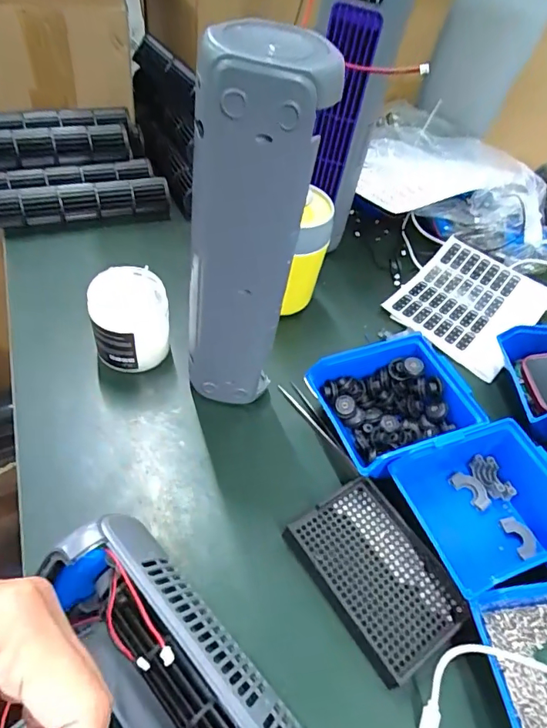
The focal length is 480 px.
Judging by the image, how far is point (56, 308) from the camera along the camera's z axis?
538mm

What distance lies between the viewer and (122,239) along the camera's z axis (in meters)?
0.628

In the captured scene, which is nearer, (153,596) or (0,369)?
(153,596)

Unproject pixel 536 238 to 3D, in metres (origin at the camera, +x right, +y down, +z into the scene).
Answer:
(0.372, -0.177, 0.685)

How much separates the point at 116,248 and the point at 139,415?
0.253 metres

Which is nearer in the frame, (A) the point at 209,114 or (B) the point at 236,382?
(A) the point at 209,114

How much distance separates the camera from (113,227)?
64.1 cm

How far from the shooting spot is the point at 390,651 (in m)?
0.358

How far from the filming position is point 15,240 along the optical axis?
60.5 cm

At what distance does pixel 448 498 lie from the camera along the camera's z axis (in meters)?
0.460

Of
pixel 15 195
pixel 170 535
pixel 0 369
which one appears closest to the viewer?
pixel 170 535

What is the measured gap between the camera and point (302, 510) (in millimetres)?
418

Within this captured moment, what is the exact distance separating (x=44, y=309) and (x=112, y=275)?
0.383 feet

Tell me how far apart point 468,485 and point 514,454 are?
0.051 m

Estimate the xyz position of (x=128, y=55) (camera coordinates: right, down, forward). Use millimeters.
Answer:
(-223, -473, 743)

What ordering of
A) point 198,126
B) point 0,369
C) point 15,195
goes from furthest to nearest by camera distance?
point 0,369 > point 15,195 > point 198,126

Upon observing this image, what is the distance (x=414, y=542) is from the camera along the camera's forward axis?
417 mm

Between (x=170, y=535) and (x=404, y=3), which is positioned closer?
(x=170, y=535)

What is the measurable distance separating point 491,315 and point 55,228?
579 millimetres

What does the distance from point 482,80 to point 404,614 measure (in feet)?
3.062

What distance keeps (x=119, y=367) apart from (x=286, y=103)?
0.318 m

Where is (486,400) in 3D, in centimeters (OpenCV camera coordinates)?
(24.5, 4.2, 55.7)

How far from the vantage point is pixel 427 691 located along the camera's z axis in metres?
0.338
